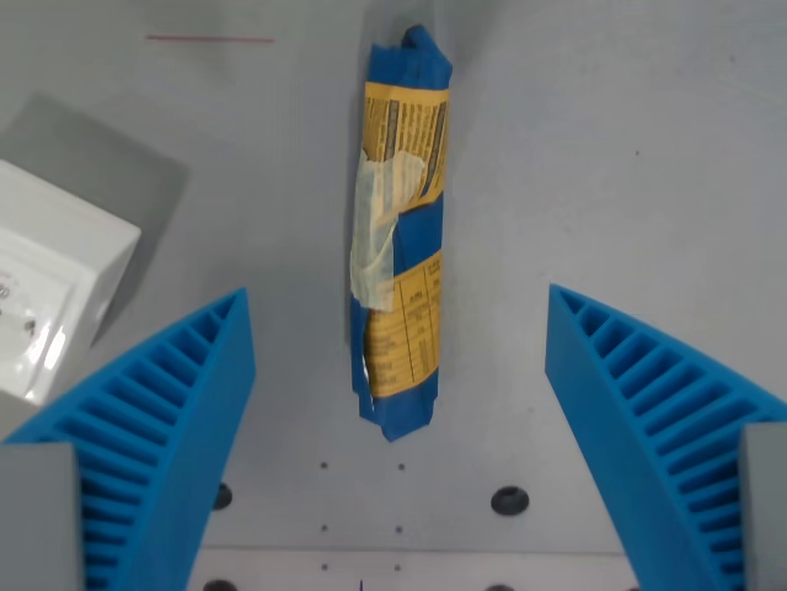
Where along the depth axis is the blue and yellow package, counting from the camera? About 27.2 cm
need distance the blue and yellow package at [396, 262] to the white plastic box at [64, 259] About 11.4 cm
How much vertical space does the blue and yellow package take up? About 3.6 cm
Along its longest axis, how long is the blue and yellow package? About 15.6 cm
